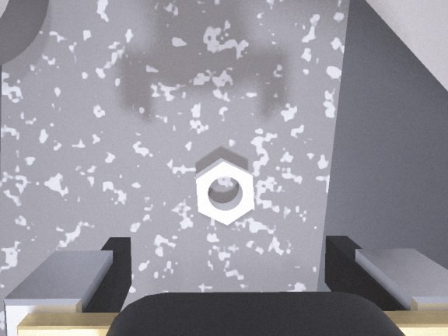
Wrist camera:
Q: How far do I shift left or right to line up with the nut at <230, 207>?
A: right 1.1cm
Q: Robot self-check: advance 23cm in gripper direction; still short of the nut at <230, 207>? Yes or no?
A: no
